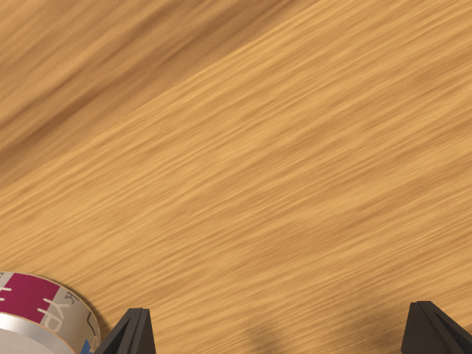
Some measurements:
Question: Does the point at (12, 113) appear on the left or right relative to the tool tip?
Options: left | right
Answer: left

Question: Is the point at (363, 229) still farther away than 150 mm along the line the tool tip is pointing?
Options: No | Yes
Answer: No

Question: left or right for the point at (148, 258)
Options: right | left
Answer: left

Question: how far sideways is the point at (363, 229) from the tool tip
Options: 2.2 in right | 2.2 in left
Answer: 2.2 in right

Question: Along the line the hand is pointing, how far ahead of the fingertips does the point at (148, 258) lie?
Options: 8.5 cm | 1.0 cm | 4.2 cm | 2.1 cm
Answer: 8.5 cm

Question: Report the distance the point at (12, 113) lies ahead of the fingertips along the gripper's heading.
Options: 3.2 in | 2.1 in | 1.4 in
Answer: 3.2 in

